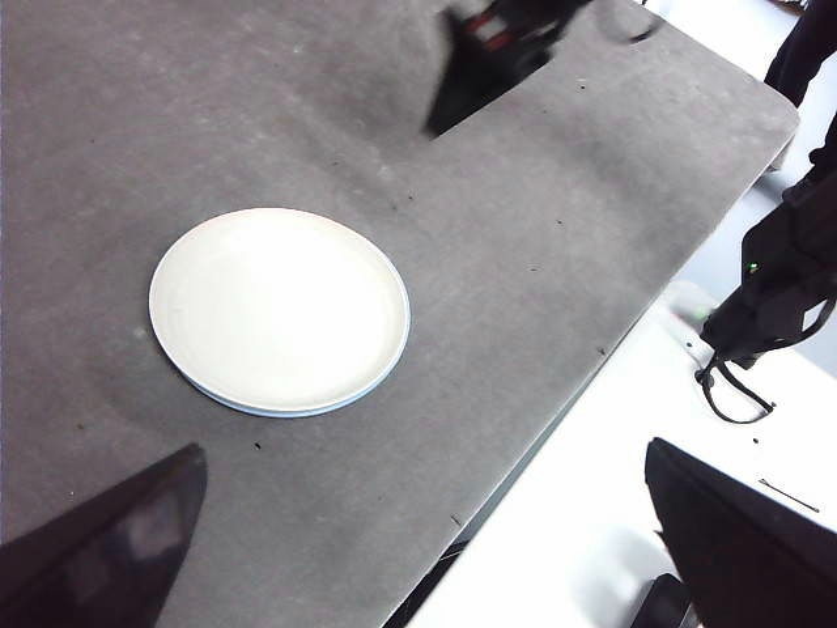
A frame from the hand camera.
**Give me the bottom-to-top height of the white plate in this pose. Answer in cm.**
approximately 1.7cm

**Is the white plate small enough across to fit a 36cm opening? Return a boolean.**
true

